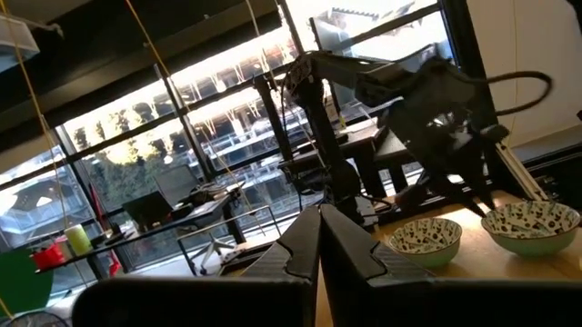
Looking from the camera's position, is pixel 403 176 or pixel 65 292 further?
pixel 65 292

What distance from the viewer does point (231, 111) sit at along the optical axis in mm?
3234

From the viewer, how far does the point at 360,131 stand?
4.459 ft

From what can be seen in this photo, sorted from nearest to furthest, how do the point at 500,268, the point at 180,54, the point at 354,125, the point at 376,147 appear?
1. the point at 500,268
2. the point at 376,147
3. the point at 354,125
4. the point at 180,54

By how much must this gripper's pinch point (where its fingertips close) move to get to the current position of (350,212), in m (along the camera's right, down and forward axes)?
(0.135, 0.097, 0.642)

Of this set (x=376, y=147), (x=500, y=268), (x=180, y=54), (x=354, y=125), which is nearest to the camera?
(x=500, y=268)

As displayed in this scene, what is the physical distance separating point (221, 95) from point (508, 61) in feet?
9.150

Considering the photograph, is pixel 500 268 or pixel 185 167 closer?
pixel 500 268

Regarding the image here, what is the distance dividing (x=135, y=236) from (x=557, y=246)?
244.9cm

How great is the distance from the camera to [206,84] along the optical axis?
3191 millimetres

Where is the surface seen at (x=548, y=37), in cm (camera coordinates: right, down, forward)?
(220.6, -111.6, 252.0)

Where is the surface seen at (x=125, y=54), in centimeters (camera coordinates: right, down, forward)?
(-174.8, -117.3, 303.8)

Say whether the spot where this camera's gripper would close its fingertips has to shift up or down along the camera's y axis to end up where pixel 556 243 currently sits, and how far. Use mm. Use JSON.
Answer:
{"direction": "down", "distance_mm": 94}

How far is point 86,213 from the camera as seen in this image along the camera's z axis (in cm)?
347.9

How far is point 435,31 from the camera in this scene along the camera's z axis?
2973mm

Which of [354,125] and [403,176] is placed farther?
[354,125]

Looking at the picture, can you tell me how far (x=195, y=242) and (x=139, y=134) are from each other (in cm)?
139.2

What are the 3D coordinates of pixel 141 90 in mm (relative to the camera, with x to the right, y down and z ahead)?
(-1682, -842, 3228)

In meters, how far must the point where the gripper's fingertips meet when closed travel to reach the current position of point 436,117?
0.382

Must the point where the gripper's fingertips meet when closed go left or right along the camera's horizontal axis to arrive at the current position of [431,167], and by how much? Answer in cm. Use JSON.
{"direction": "right", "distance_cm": 20.2}

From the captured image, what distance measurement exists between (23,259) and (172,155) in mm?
1815

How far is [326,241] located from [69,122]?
4.172 m

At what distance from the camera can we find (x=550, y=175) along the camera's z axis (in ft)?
2.197

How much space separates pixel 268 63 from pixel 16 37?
2357 millimetres

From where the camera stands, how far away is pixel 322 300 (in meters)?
0.546

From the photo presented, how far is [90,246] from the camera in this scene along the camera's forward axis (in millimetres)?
2289

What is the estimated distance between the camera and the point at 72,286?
10.269 feet
